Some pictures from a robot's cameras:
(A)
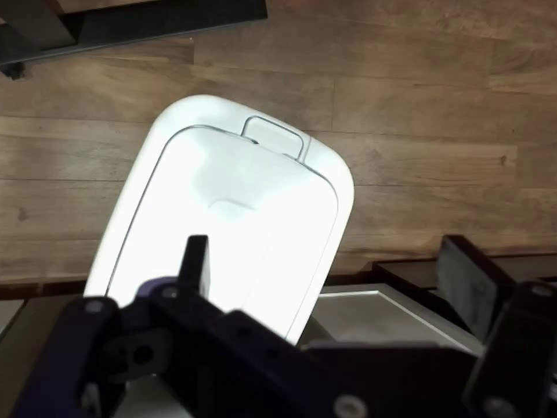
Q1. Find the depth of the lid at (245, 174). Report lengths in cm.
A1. Seen from the camera, the lid at (245, 174) lies at a depth of 56.1 centimetres.

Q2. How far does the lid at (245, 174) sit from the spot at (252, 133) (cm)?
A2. As the crow flies, the spot at (252, 133) to the lid at (245, 174) is 5.5 centimetres.

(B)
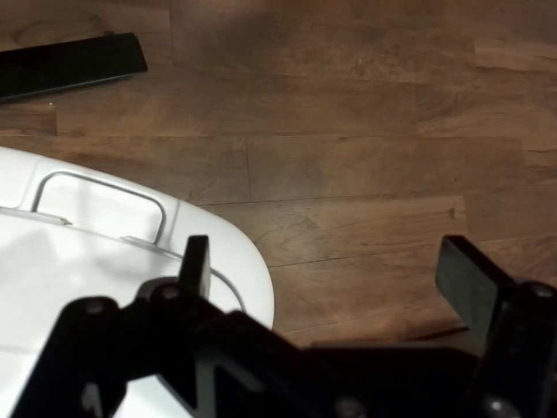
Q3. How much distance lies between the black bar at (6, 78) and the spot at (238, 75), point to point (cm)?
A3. The spot at (238, 75) lies at a distance from the black bar at (6, 78) of about 47.1 centimetres.

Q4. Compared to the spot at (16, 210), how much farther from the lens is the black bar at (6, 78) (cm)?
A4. The difference in camera distance, the black bar at (6, 78) minus the spot at (16, 210), is 43.1 centimetres.

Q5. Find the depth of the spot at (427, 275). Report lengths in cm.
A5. The estimated depth of the spot at (427, 275) from the camera is 116.0 centimetres.

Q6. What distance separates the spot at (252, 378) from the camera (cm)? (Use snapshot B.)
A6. The camera sees the spot at (252, 378) at a depth of 8.0 centimetres.

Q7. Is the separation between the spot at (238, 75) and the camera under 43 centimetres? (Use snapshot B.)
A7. No.

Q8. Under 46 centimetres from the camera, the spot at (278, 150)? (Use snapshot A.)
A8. No.

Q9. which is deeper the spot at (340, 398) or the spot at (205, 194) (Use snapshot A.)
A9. Between the spot at (340, 398) and the spot at (205, 194), the more distant from the lens is the spot at (205, 194).

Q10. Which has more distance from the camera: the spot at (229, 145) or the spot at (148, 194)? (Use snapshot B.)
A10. Given the spot at (148, 194) and the spot at (229, 145), the farther one from the lens is the spot at (229, 145).

